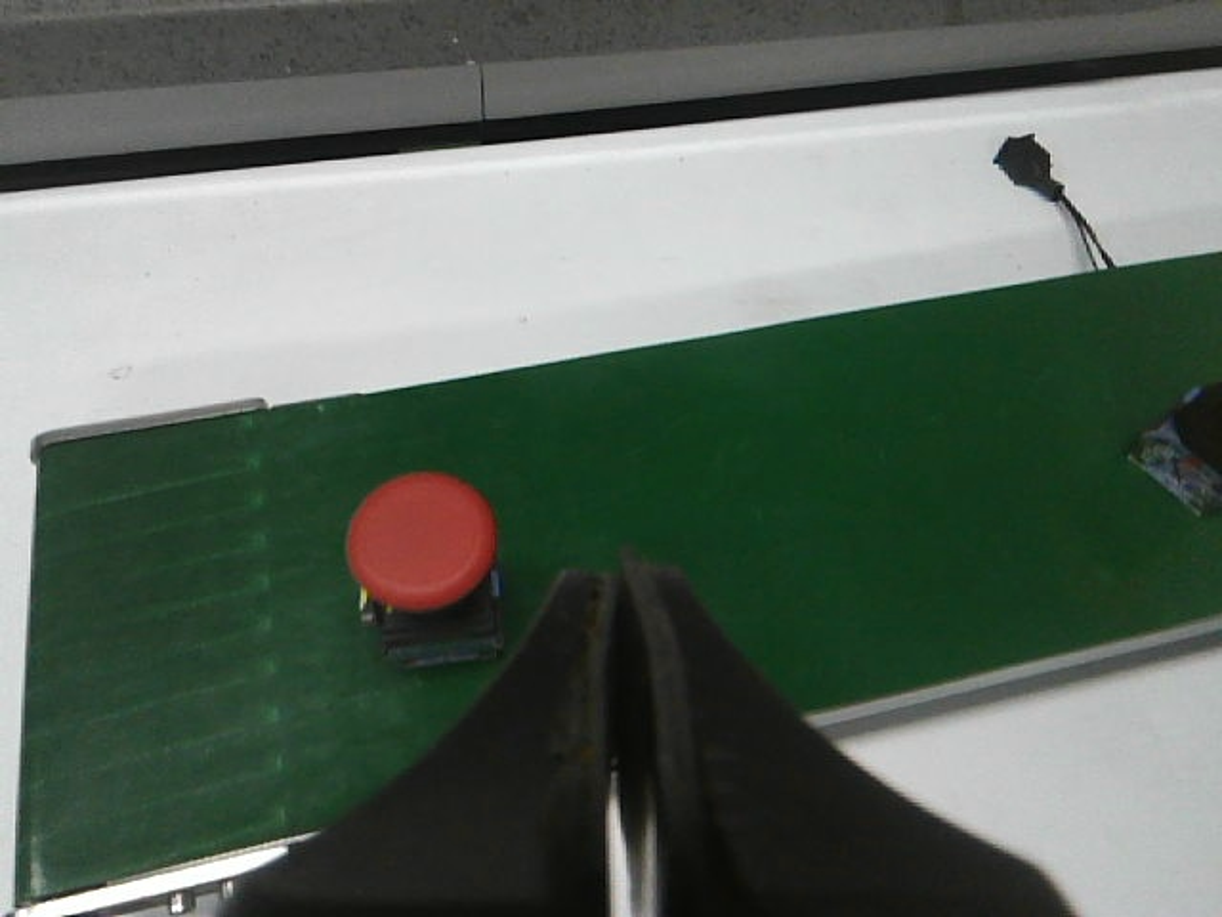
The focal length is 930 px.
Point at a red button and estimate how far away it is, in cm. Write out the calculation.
Location: (422, 533)
Opposite edges: (348, 541), (495, 541)
Size in the image = 495 - 348 = 147 px
True size ≈ 3.9 cm
Depth = focal length · true size / size in the image = 930 · 3.9 / 147 = 24.7 cm
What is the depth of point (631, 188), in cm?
49.4
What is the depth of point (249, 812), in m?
0.28
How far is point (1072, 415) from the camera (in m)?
0.36
